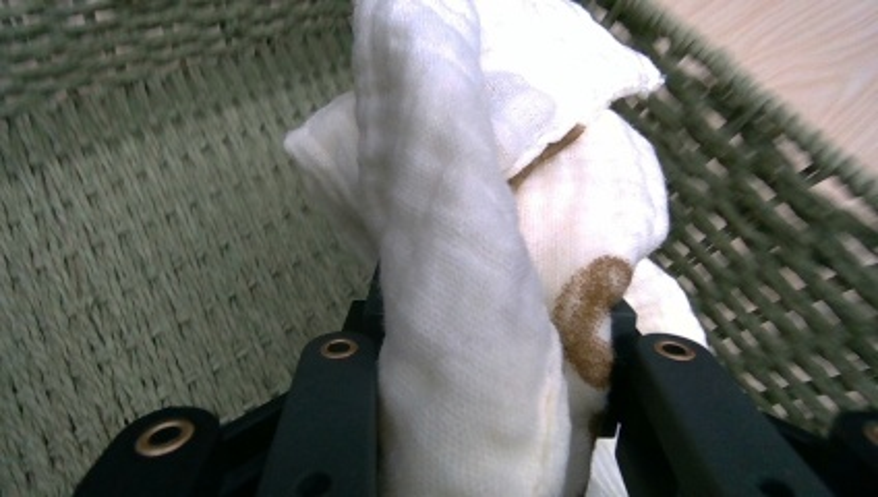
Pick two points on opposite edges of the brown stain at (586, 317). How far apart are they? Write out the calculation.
True span ≈ 2.0 cm
Edge pixels: (576, 368), (600, 257)
Span in pixels = sqrt((600 - 576)^2 + (368 - 257)^2) = 114 px
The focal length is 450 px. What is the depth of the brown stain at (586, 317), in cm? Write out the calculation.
Depth = focal length * true span / span in pixels = 450 * 2.0 / 114 = 7.9 cm
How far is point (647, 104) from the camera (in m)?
0.15
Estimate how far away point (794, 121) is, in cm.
11.9
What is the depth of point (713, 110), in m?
0.13
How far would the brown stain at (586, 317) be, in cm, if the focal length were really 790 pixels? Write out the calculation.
Depth = focal length * true span / span in pixels = 790 * 2.0 / 114 = 13.9 cm
